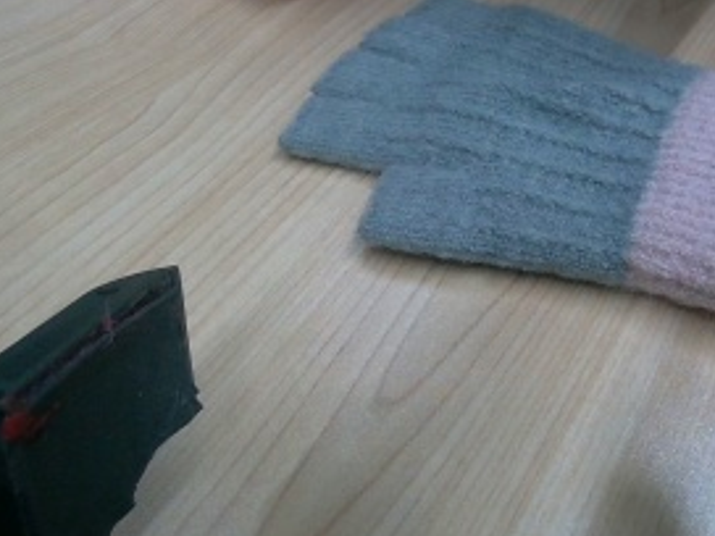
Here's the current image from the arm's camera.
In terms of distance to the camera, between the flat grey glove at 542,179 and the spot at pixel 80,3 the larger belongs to the spot at pixel 80,3.
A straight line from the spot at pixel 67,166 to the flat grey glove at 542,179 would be 14.3 centimetres long.
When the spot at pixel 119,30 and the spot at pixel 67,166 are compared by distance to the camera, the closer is the spot at pixel 67,166.
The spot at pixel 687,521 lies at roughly 9.9 centimetres from the camera.
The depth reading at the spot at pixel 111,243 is 16.3 centimetres.
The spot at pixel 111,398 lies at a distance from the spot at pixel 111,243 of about 9.8 centimetres.
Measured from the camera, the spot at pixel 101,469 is 7.2 centimetres away.
